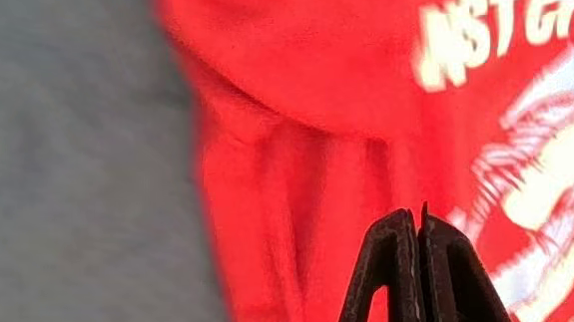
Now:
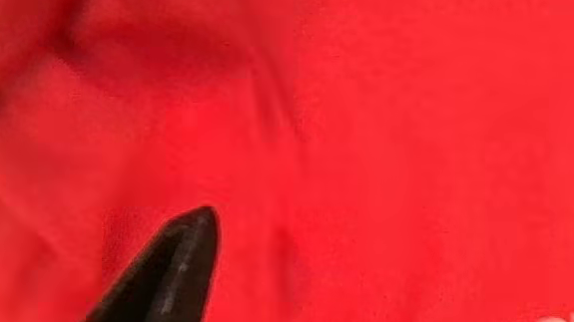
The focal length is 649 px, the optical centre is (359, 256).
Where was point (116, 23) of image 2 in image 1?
out of view
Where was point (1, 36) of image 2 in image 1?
out of view
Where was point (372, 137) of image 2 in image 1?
out of view
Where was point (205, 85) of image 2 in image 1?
out of view
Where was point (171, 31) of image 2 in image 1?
out of view
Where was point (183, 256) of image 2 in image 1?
on the gripper
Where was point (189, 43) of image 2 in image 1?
out of view
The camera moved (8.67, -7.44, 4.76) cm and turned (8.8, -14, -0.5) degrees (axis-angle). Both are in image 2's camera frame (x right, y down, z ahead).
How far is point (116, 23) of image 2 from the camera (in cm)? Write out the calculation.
Same point in image 1: out of view, so can't triangulate
Depth ≈ 14.3 cm
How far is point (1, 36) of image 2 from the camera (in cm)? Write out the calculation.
Same point in image 1: out of view, so can't triangulate
Depth ≈ 13.5 cm
